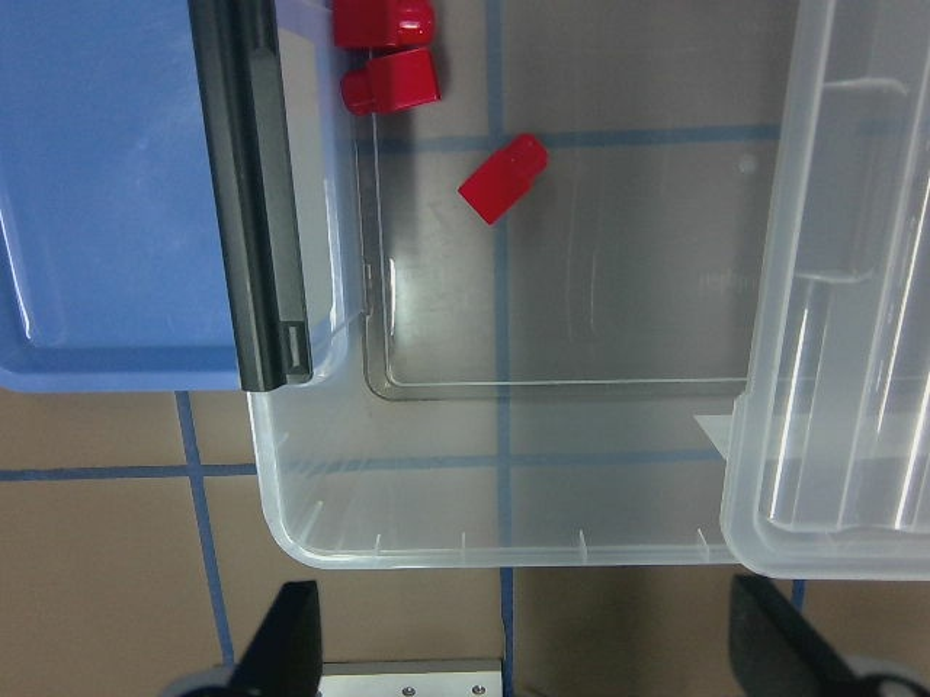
For the jaws to point directly at the blocks, the camera frame direction is up.
The forward distance from the fingertips along the gripper's axis to the blocks is 26.9 cm.
